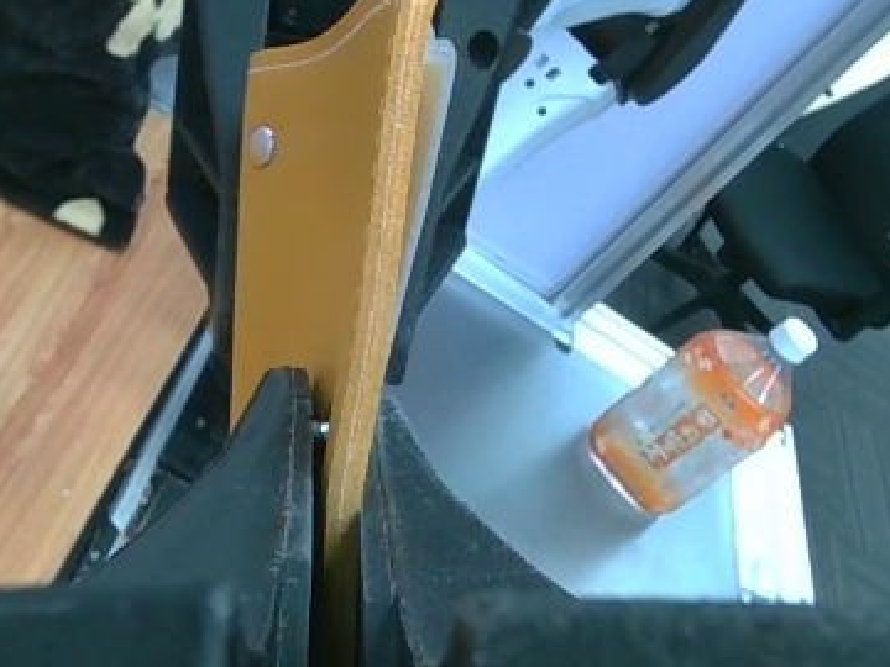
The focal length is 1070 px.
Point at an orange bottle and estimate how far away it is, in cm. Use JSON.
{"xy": [703, 413], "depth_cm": 81.8}
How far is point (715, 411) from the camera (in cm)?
81.2
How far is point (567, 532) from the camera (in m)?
0.84
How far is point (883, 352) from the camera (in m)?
3.34
